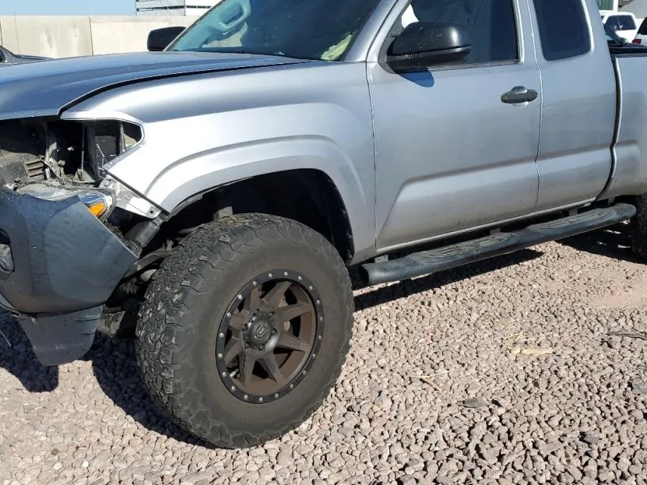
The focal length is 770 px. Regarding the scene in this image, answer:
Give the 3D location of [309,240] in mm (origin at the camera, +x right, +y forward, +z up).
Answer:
(-56, 3117, 7)

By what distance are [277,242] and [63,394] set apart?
1.38m

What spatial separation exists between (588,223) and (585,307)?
51cm

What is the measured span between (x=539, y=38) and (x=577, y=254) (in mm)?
1990

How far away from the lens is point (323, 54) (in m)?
3.44

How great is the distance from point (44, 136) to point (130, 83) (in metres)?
0.44

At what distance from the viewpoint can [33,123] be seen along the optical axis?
9.64ft

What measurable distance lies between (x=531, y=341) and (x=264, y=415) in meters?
1.67

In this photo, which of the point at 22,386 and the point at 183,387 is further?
the point at 22,386

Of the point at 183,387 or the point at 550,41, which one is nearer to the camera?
the point at 183,387

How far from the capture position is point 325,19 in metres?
3.66

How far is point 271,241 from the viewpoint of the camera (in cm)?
297

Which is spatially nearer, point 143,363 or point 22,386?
point 143,363

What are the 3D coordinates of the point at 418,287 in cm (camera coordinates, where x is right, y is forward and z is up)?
(60, 487, -28)

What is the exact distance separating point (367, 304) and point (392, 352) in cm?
69

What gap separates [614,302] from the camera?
4.60 metres

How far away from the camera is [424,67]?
3443 millimetres

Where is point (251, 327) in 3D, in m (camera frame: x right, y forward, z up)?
(-0.28, 3.03, -0.33)

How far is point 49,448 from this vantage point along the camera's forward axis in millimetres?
3177

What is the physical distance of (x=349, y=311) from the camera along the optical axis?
3289 millimetres

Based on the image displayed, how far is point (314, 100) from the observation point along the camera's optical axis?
311cm
